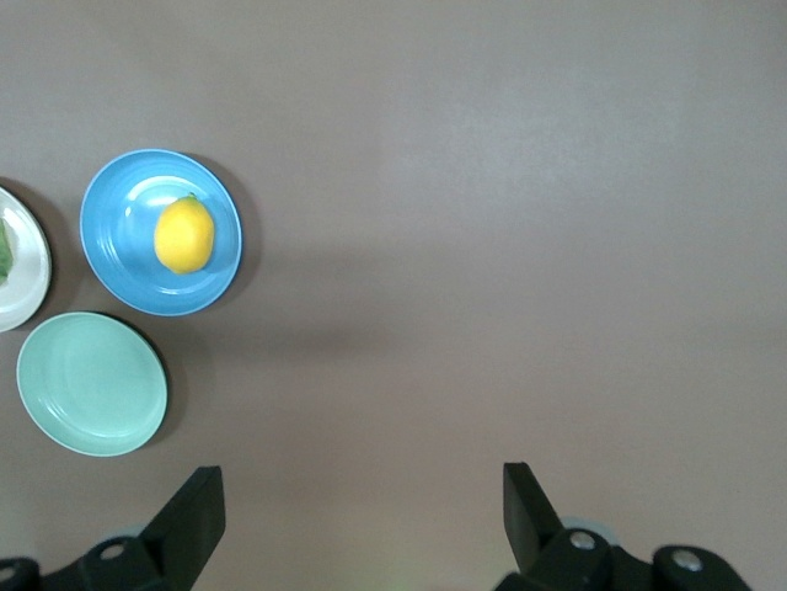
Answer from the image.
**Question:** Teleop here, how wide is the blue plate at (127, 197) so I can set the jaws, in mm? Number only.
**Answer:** 198

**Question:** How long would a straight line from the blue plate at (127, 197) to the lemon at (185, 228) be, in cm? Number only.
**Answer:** 11.5

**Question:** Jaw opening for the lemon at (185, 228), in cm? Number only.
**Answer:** 6.9

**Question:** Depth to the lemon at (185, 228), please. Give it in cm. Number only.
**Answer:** 52.2

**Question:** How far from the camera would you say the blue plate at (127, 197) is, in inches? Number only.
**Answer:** 22.5

